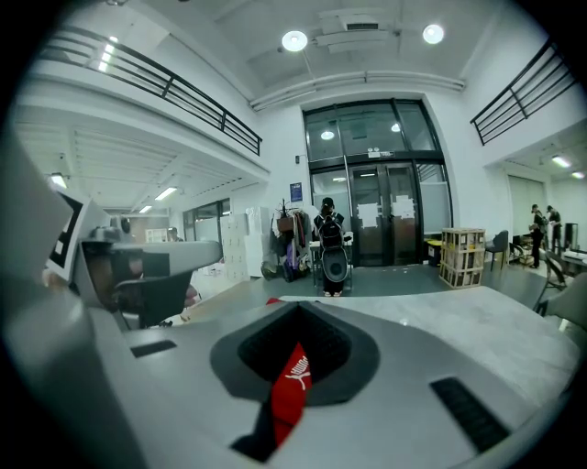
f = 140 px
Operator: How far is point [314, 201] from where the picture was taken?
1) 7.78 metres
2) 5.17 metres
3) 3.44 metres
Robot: 3)
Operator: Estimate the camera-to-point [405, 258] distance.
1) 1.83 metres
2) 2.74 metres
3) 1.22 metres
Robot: 2)
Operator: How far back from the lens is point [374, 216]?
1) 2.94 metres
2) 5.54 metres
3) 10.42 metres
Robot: 1)
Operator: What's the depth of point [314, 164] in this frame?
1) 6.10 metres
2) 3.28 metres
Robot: 2)
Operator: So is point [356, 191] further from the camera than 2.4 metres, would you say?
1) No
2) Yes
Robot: 2)
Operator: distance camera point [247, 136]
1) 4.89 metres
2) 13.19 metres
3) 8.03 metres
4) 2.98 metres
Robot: 4)
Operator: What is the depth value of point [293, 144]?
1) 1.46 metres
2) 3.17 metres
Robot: 2)
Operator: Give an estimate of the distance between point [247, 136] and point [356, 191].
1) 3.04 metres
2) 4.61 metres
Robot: 1)
